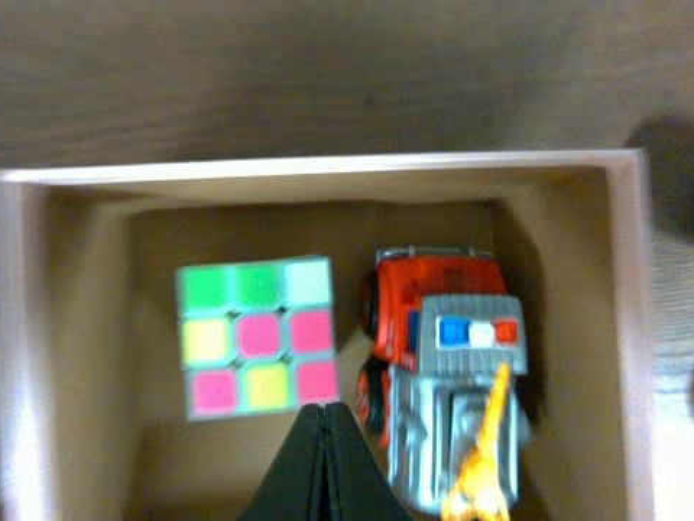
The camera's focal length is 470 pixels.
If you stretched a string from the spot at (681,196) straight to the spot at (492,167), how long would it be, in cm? ~17.7cm
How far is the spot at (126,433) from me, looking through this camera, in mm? ~210mm
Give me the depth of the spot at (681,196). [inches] ~10.4in
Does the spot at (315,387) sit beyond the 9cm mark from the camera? yes
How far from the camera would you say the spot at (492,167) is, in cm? ~15.4cm
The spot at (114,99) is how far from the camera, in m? ~0.229m
